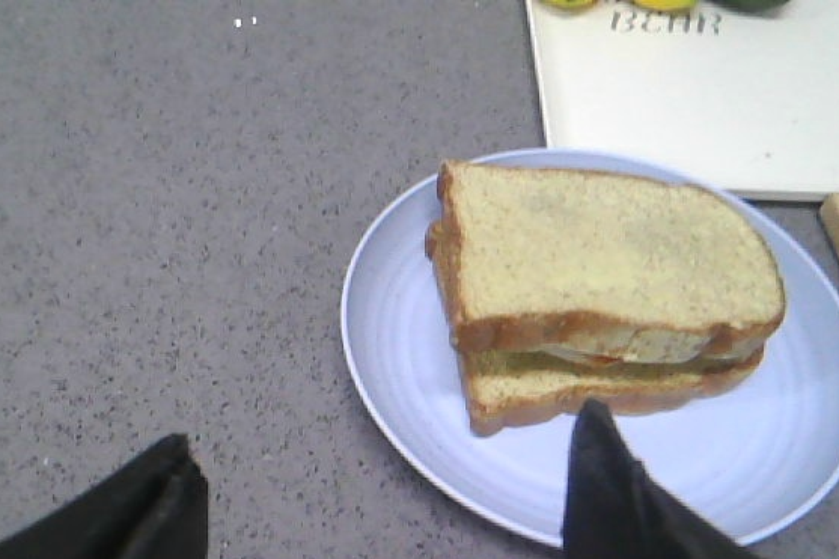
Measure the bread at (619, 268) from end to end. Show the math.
True span ~ 15.1 cm
Endpoints: (430, 256), (780, 280)
Span in the image = sqrt((780 - 430)**2 + (280 - 256)**2) = 351 px
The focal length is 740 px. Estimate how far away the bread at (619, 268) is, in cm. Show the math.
Distance = focal length * true span / span in the image = 740 * 15.1 / 351 = 31.8 cm
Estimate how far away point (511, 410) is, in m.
0.31
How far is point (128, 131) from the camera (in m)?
0.44
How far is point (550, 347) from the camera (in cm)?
29.8
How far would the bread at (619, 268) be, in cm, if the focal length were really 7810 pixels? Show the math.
Distance = focal length * true span / span in the image = 7810 * 15.1 / 351 = 336.0 cm
